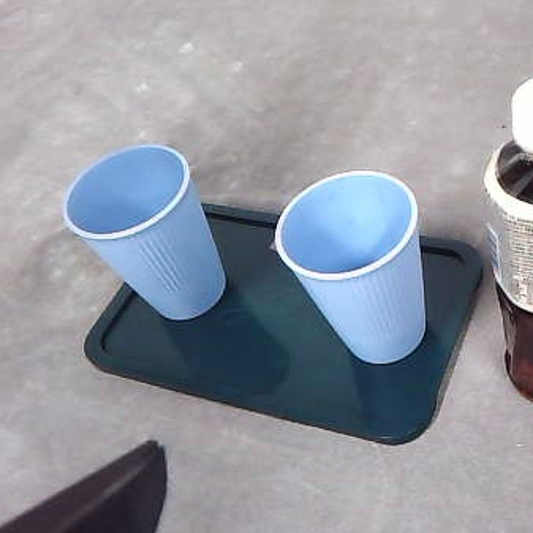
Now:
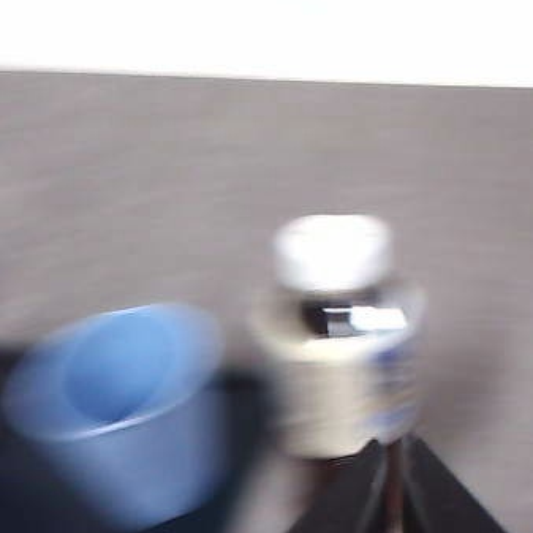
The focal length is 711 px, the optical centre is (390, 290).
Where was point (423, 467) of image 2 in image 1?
on the gripper
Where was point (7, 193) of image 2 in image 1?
[242, 68]
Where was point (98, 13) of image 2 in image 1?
out of view
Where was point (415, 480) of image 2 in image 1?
on the gripper
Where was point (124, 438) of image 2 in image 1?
[358, 285]
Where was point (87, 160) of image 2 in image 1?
[310, 34]
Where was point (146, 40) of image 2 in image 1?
out of view
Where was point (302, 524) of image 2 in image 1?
on the gripper
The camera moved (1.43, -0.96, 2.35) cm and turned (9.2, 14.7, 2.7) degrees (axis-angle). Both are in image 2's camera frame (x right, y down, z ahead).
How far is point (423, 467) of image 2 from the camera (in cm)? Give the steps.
In image 1: it moves with the camera, so can't triangulate
Depth by eye ≈ 10.9 cm
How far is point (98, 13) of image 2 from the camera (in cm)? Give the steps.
In image 1: out of view, so can't triangulate
Depth by eye ≈ 75.8 cm
